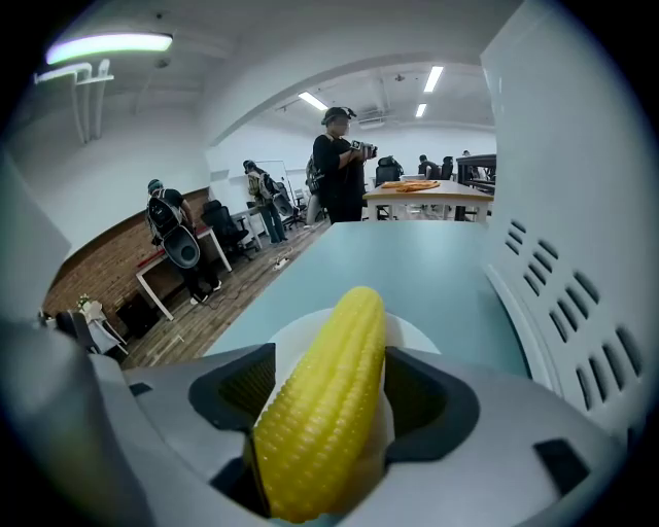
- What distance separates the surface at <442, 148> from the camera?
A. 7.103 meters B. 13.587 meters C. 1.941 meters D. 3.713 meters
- D.
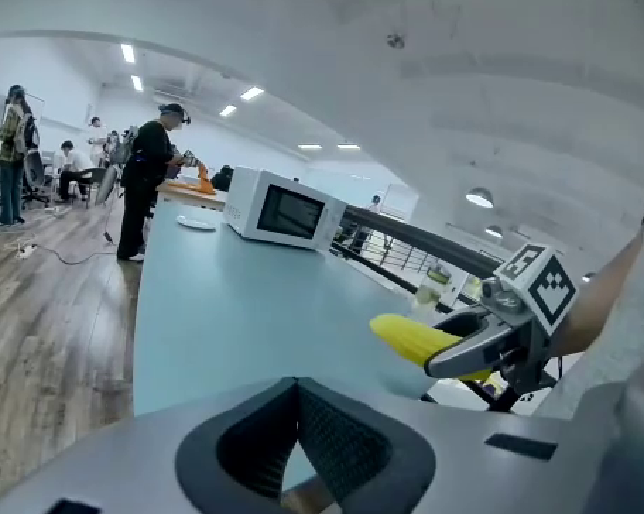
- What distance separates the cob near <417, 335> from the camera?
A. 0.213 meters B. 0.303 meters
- A.
